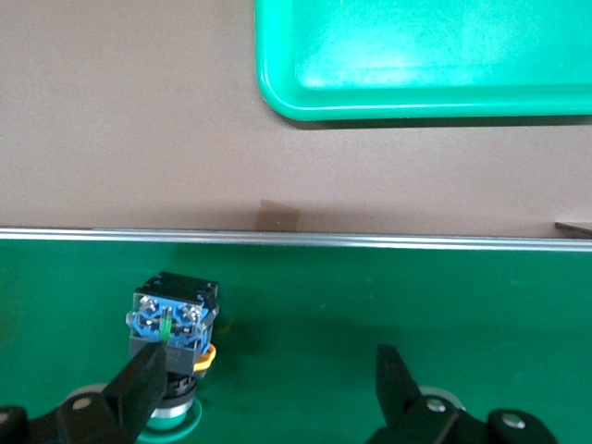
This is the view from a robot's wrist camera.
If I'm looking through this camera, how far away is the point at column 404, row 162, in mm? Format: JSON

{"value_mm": 240}

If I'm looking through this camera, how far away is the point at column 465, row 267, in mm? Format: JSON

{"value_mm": 177}

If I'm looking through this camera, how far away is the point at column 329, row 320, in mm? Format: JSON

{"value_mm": 187}

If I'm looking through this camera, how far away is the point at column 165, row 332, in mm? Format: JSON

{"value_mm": 158}

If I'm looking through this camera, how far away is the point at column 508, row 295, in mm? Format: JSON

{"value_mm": 177}

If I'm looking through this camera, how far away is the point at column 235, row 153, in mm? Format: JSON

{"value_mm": 250}

